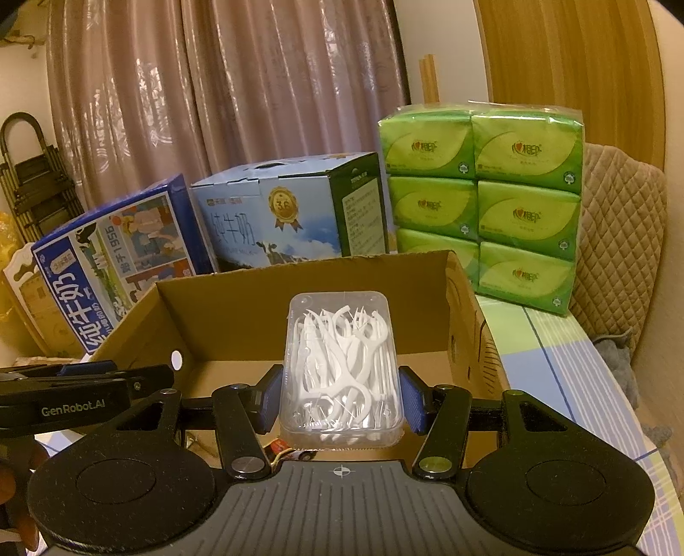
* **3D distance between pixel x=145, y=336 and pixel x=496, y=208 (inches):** 16.9
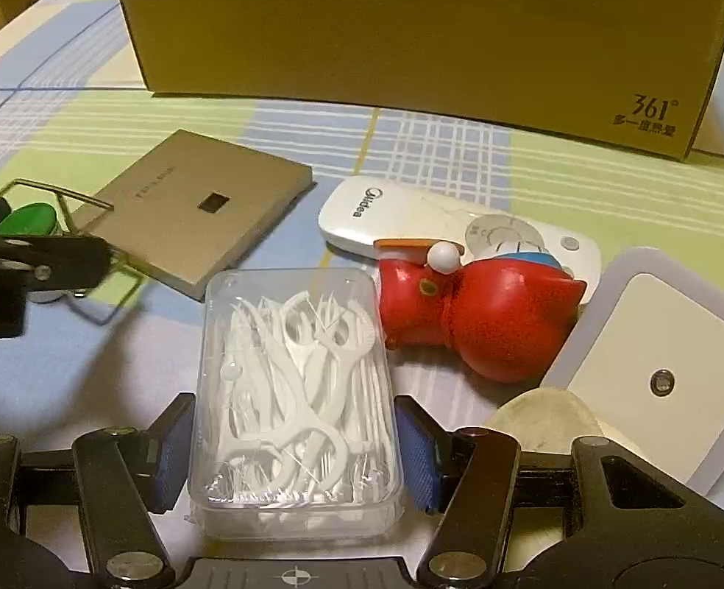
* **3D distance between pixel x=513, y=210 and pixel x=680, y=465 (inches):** 5.6
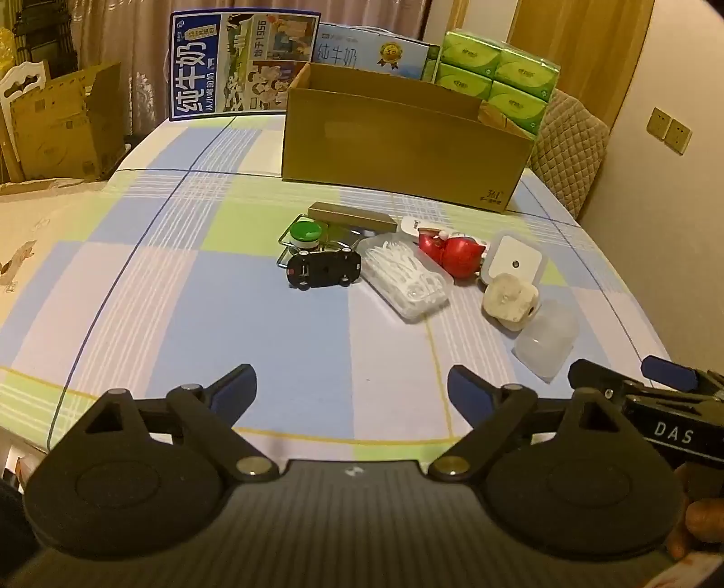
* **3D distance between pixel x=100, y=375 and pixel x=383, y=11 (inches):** 65.2
